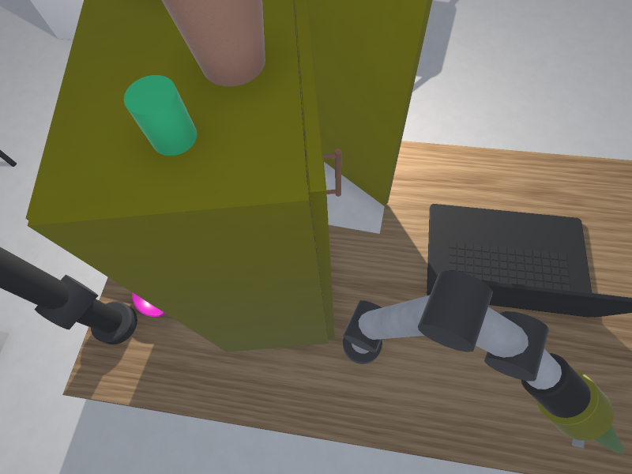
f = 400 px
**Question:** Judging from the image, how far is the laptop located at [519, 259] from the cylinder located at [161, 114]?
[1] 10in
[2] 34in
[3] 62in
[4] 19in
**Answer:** 2

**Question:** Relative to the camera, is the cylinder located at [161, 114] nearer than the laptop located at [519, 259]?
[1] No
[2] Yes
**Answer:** 2

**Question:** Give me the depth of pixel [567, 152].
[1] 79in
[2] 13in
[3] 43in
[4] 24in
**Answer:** 1

